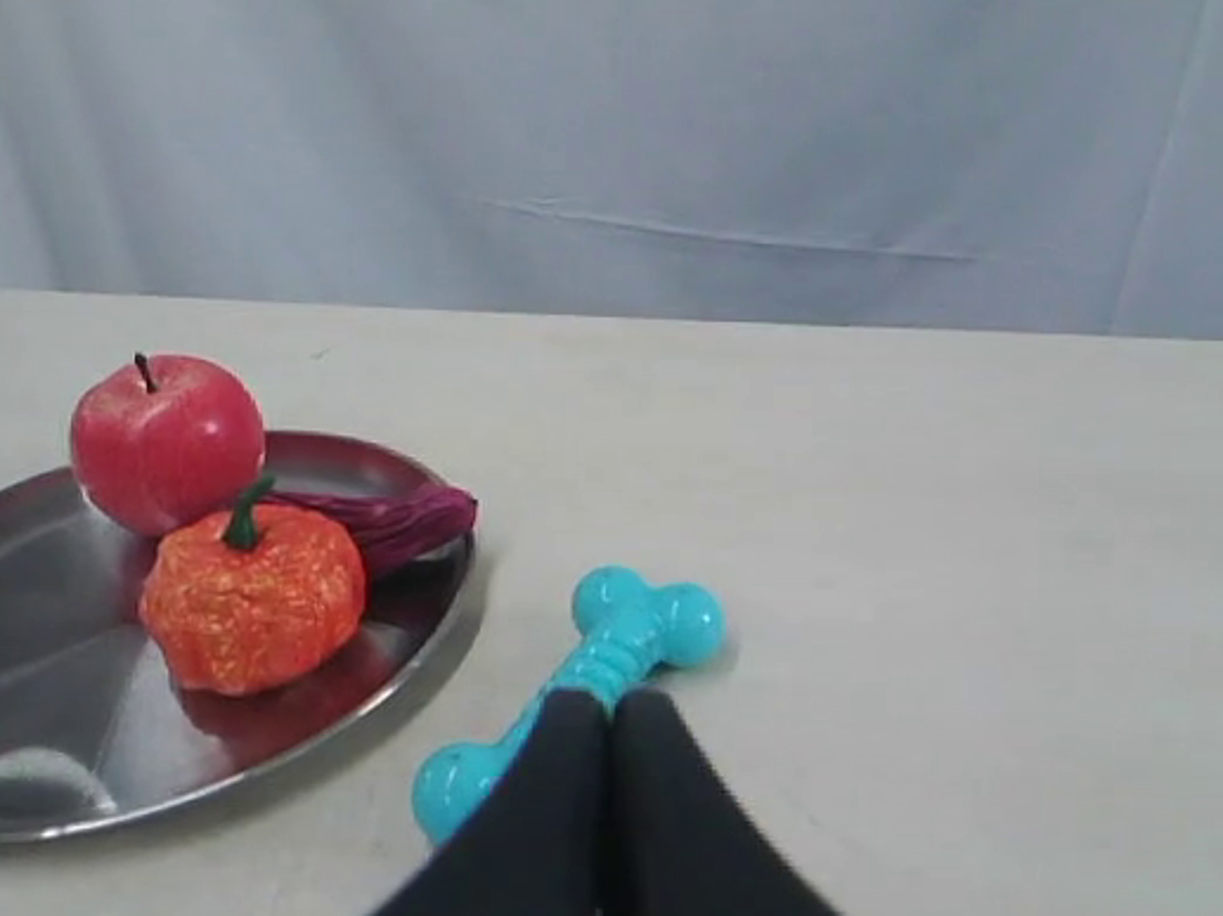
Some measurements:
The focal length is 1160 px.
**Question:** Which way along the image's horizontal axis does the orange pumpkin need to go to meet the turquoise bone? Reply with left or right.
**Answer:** right

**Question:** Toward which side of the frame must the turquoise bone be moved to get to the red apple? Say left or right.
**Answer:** left

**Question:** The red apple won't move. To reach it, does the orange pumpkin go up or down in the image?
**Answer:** up

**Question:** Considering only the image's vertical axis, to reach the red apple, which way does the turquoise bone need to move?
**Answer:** up

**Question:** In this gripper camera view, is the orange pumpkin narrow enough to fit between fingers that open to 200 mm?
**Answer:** yes

